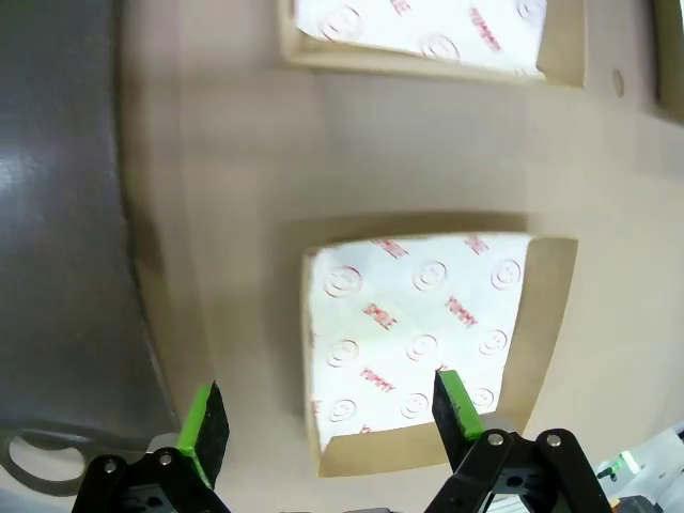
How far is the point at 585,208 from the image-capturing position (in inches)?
7.67

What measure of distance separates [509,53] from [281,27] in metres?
0.106

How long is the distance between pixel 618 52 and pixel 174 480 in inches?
11.27

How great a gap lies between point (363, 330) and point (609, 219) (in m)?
0.169

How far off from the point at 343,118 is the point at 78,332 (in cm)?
18.0

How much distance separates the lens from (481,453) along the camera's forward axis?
88 mm

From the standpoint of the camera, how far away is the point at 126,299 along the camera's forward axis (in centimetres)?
17.7

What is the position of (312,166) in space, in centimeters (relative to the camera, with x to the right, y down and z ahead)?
(-1.0, -4.4, 17.0)

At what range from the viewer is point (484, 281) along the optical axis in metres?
0.193

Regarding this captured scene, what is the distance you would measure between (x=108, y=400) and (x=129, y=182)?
13.3 cm

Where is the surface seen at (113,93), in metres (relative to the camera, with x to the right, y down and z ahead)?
(-0.099, -0.077, 0.142)

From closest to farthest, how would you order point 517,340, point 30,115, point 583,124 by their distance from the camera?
1. point 30,115
2. point 583,124
3. point 517,340

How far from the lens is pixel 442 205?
0.605 ft

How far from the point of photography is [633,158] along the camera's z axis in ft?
0.612

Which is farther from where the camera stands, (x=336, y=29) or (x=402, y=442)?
(x=402, y=442)

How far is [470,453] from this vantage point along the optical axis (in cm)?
8.9

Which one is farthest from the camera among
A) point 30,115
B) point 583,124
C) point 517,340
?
point 517,340

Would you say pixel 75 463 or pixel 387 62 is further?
pixel 75 463

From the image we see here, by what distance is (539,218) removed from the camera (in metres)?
0.193

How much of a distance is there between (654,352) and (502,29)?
0.301 meters

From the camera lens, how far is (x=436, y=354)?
21.1 cm

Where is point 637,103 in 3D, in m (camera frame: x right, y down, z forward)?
(0.188, -0.100, 0.173)

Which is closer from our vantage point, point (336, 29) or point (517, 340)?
point (336, 29)
